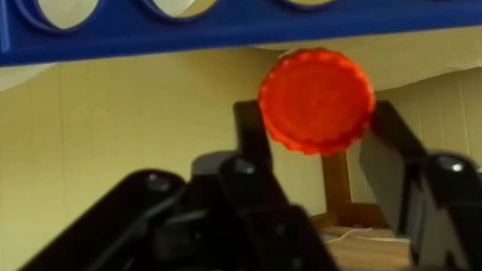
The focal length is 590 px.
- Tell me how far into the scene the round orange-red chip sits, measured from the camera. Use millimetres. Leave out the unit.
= 157
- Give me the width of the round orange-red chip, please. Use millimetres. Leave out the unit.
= 31
